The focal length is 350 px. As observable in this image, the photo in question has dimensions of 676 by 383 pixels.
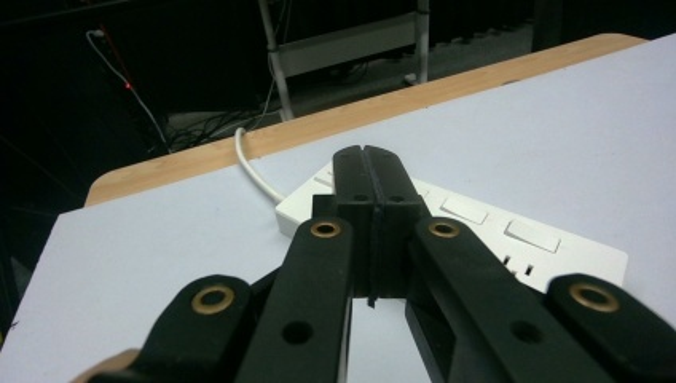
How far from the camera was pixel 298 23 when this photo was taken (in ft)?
6.13

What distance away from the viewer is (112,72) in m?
1.58

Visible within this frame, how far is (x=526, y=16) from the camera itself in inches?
88.51

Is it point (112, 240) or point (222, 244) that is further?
point (112, 240)

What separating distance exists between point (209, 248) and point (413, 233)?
0.24 meters

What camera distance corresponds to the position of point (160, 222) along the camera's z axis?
313 mm

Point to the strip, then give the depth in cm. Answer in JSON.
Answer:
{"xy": [510, 240], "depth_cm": 21.8}

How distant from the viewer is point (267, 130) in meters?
0.46

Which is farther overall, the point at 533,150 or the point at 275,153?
the point at 275,153

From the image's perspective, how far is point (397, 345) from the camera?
199 millimetres

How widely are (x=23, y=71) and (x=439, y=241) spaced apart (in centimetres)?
143.4

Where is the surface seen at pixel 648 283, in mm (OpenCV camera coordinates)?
(189, 56, 210)

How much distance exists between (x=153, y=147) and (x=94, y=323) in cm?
154.1

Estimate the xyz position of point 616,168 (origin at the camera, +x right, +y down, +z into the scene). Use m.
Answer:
(0.236, -0.020, 0.292)

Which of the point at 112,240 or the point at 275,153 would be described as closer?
the point at 112,240

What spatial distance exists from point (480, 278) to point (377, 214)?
0.100 ft

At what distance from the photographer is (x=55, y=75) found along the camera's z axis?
3.607 feet

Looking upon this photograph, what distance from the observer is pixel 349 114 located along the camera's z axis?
1.515ft
